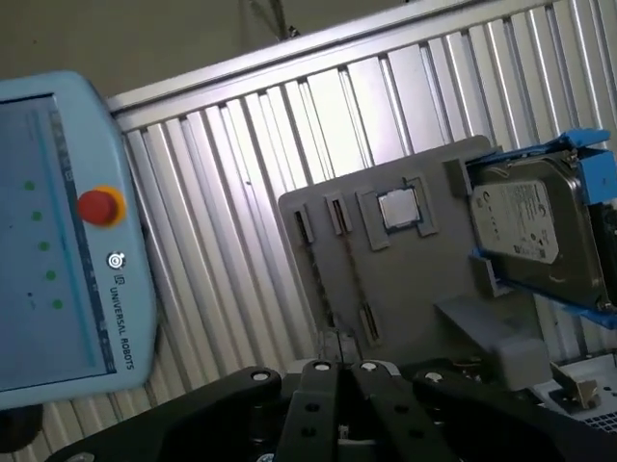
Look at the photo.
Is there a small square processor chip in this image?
Yes

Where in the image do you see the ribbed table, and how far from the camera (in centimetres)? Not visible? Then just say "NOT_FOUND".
241,172, 37 centimetres

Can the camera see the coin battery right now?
No

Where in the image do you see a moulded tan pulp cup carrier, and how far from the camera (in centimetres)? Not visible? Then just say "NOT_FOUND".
NOT_FOUND

